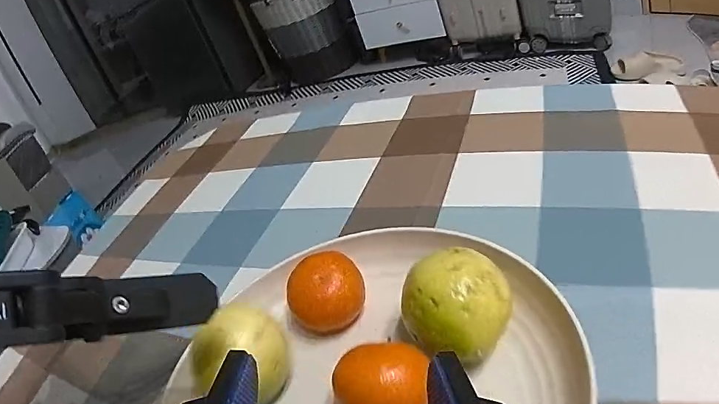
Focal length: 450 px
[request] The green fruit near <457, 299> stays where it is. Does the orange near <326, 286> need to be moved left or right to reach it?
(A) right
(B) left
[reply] A
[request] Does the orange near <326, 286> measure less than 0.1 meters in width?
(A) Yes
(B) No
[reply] A
